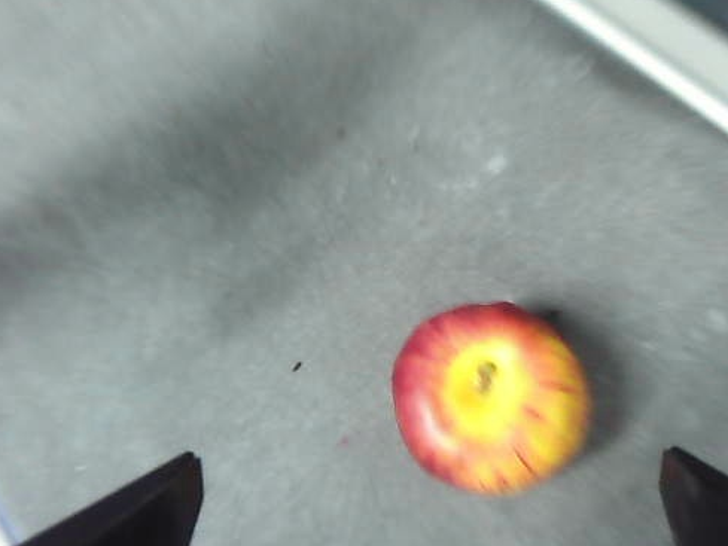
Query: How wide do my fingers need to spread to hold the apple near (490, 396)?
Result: 71 mm
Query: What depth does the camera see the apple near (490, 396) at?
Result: 235 mm
